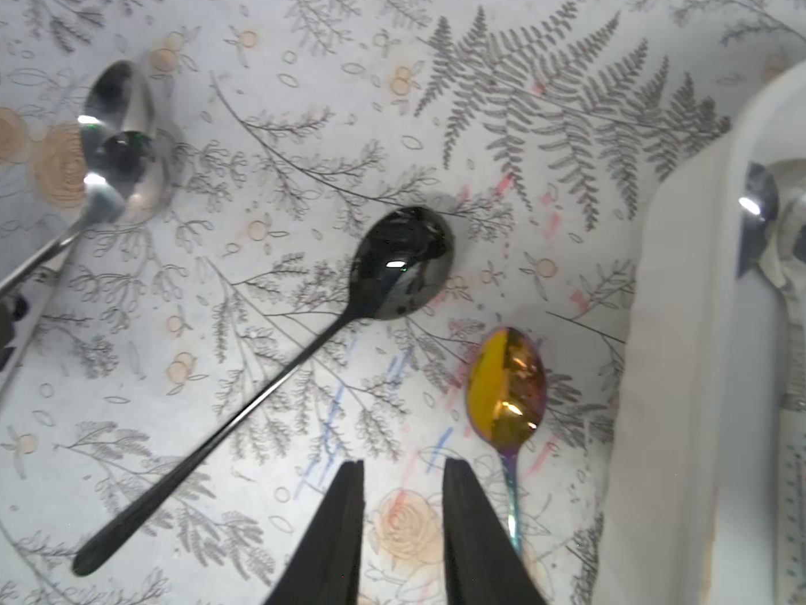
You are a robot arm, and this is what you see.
[request] Holding the gold spoon at (505, 392) in place, does the gripper have to shift left to align with it horizontally?
[A] Yes [B] No
[reply] B
[request] State whether the white printed handle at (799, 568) lies to the right or left of the gold spoon at (505, 392) as seen in the image.
[A] right [B] left
[reply] A
[request] On the image's horizontal axis, does the white printed handle fall left or right of the black spoon at (406, 249)?
[A] right [B] left
[reply] A
[request] Against the white printed handle, is the black spoon at (406, 249) down or up in the picture?
[A] down [B] up
[reply] B
[request] If the gold spoon at (505, 392) were slid to the white printed handle, which way would it move in the image, down or up?
[A] down [B] up
[reply] A
